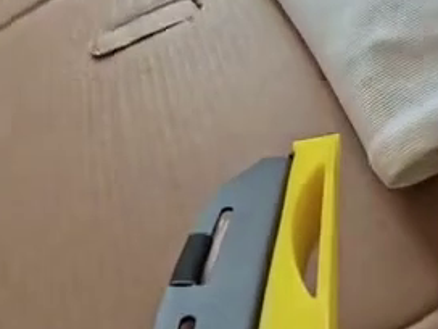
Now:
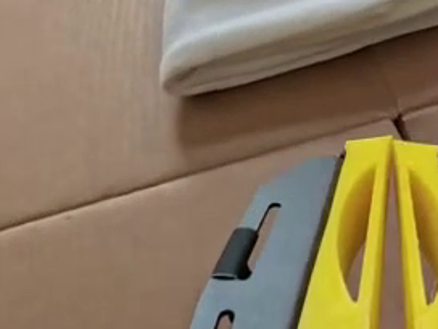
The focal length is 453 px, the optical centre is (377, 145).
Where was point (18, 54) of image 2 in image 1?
[99, 161]
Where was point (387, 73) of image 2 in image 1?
out of view
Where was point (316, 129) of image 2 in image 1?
out of view
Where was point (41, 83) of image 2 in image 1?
[158, 199]
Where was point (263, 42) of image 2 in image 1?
out of view
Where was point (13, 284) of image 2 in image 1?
out of view
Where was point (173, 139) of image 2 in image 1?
[415, 250]
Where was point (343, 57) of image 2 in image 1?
out of view
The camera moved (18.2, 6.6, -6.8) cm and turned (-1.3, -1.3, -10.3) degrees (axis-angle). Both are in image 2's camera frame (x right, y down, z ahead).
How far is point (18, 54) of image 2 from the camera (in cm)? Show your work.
In image 1: (99, 161)
Lens distortion: too large to triangulate
Depth: about 40.9 cm
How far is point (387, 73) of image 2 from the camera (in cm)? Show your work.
In image 1: out of view, so can't triangulate
Depth: about 38.0 cm
